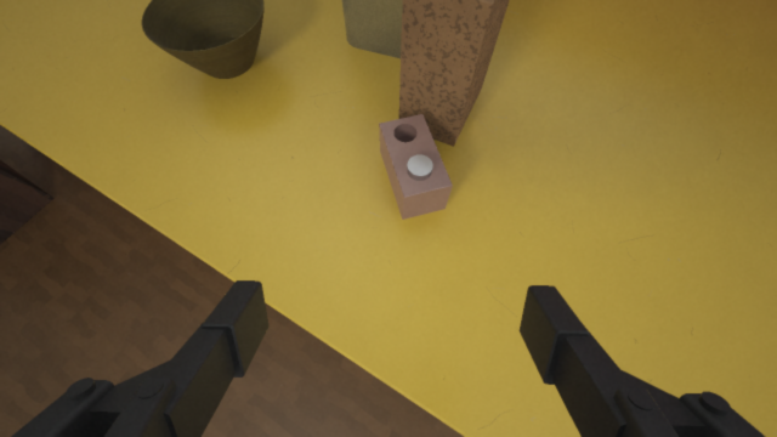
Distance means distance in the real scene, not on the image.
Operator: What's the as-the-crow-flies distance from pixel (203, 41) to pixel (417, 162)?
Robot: 29 centimetres
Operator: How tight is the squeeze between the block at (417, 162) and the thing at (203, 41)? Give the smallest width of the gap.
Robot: 15 centimetres
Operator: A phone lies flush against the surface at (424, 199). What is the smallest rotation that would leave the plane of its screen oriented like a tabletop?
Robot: 90°
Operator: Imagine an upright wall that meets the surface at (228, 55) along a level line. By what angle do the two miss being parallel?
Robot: 26°
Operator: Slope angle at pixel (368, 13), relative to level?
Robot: 90°
